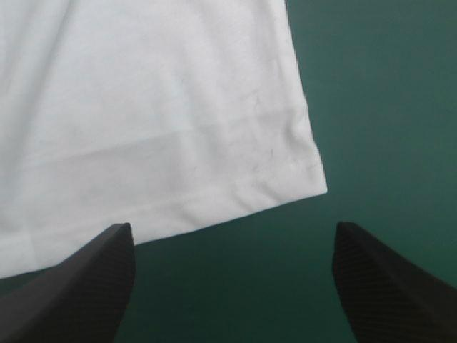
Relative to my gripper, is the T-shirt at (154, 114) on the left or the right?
left

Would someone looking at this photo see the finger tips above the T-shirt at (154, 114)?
no

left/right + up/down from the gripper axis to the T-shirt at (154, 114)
left by 4.2 cm, then up by 2.6 cm

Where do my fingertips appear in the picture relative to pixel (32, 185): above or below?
below

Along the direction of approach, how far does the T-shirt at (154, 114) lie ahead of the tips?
around 8.5 cm

